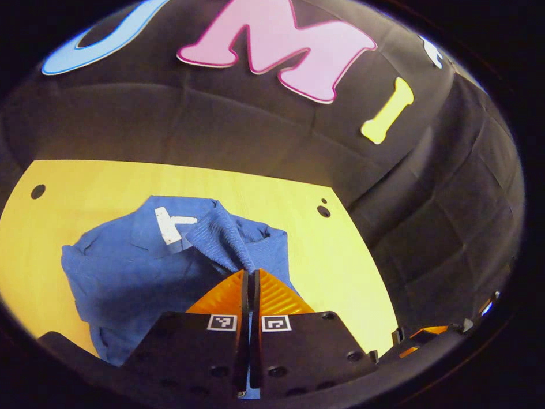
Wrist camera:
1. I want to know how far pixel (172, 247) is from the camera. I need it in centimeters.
The camera is 29.5 cm from pixel (172, 247).
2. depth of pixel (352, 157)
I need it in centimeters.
That's 58.6 cm.
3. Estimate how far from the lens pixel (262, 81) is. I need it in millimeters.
About 304 mm from the camera.
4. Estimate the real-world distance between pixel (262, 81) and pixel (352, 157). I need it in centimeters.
Just about 42.2 cm.
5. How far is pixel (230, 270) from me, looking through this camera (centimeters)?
Roughly 14.9 cm from the viewpoint.
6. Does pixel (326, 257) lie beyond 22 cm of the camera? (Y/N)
Y
